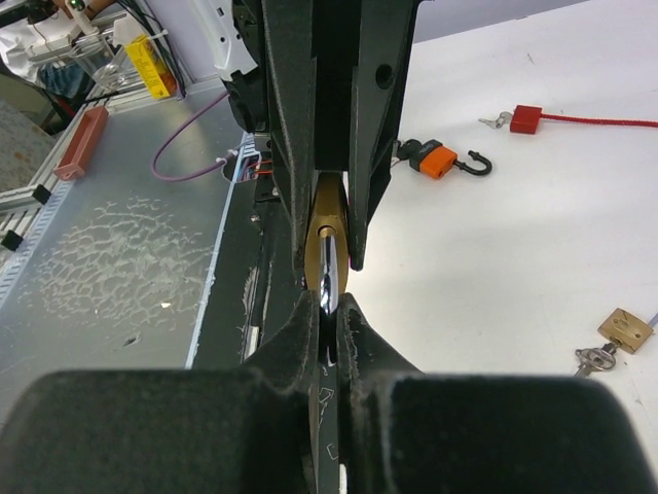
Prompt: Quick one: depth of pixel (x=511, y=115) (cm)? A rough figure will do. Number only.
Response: 52

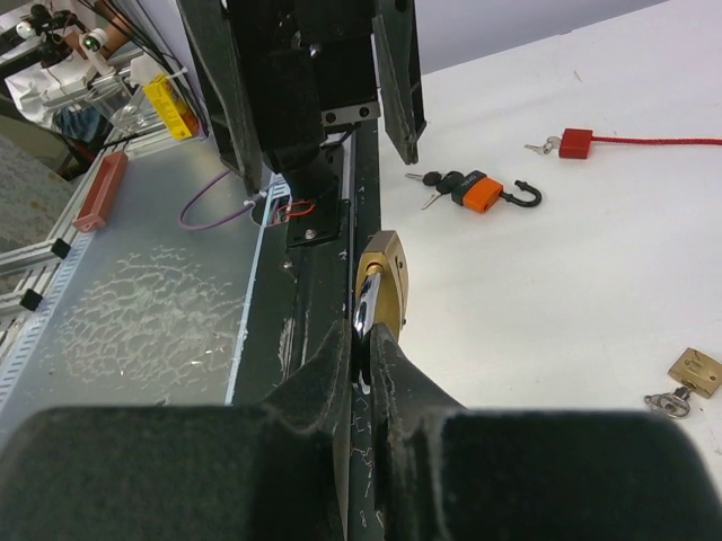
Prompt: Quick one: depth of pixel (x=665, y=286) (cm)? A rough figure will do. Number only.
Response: 38

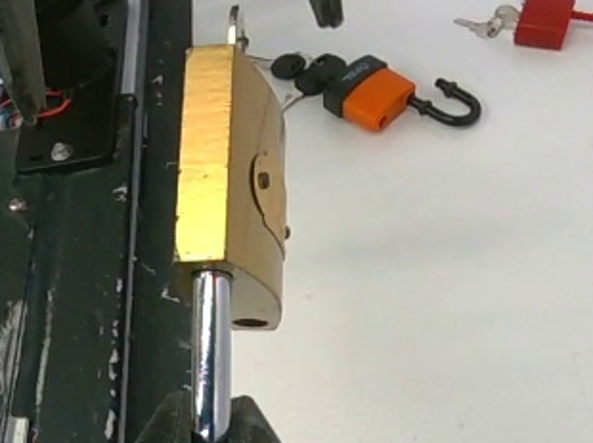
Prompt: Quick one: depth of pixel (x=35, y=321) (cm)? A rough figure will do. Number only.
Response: 43

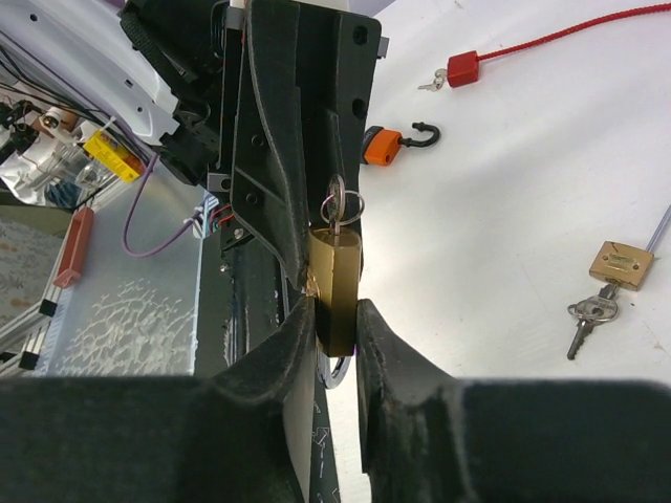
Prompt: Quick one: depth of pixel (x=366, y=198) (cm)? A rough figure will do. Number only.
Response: 45

